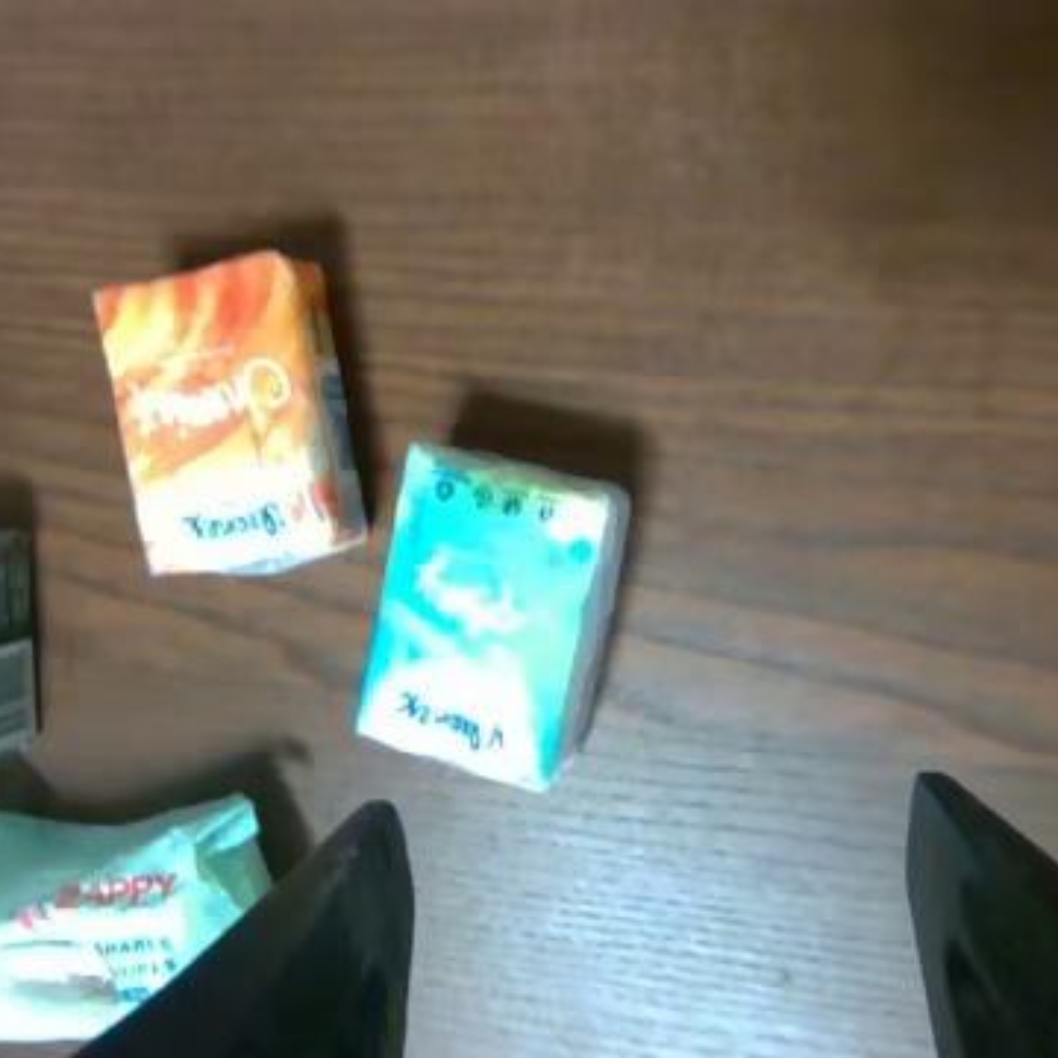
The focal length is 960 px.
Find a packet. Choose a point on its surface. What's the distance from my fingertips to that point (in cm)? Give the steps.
Where the fingertips would meet: pixel (632, 875), depth: about 9.5 cm
Packet: pixel (216, 333), depth: about 22.9 cm
Forward = object depth - fingertip depth = 22.9 - 9.5 = 13.4 cm
Right of the fingertips: about -10.0 cm
Down from the fingertips: about -8.1 cm
Straight-line distance = sqrt(forward^2 + right^2 + down^2) = sqrt(13.4^2 + (-10.0)^2 + (-8.1)^2) = 18.6 cm
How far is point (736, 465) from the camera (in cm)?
23.7
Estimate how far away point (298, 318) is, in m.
0.231
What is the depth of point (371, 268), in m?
0.250
